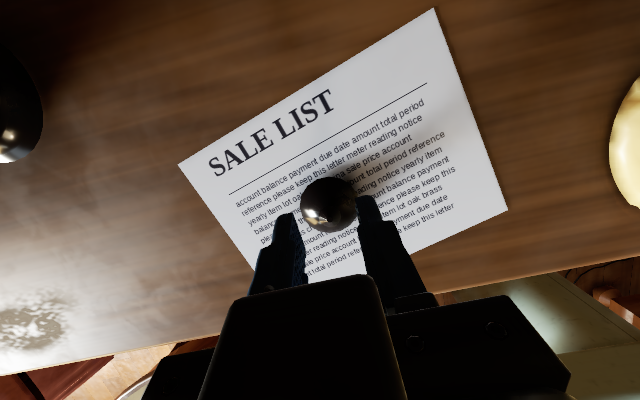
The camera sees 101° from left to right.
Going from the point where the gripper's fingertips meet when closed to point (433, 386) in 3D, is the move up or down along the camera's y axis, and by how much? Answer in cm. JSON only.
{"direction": "down", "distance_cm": 2.2}

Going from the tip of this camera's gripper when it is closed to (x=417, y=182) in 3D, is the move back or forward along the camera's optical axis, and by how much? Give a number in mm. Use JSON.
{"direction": "forward", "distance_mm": 39}

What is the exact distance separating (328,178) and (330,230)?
39 mm

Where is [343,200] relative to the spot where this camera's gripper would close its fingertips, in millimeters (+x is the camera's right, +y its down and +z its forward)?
(11, -14, 30)

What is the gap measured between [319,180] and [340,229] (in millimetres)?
41

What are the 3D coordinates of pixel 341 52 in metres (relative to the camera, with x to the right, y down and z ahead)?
(0.014, -0.095, 0.172)

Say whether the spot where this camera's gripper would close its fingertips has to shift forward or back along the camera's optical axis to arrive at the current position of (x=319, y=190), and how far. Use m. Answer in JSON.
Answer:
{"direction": "forward", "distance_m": 0.031}

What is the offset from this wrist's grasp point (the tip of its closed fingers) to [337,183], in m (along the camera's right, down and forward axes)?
(0.007, -0.026, 0.032)

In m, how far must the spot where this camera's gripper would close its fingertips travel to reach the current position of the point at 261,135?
0.082

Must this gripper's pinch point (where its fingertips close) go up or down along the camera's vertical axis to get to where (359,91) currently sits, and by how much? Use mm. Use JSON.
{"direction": "up", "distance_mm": 87}

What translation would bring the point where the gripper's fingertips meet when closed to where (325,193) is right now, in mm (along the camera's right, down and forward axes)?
(-1, -19, 29)

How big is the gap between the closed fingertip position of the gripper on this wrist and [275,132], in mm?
78

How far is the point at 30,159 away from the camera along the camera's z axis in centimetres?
19.9

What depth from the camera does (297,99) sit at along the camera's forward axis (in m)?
0.181

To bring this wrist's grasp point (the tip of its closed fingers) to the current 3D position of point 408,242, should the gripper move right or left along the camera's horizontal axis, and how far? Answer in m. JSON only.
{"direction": "right", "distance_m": 0.065}

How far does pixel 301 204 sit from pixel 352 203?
3.8 cm

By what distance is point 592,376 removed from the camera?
1.388 feet

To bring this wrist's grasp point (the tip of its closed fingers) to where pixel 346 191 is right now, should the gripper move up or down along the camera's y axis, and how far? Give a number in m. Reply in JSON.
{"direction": "up", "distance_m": 0.021}

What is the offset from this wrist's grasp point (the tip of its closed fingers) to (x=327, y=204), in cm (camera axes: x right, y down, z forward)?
(0.0, -1.1, 2.8)

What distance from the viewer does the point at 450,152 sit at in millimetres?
189
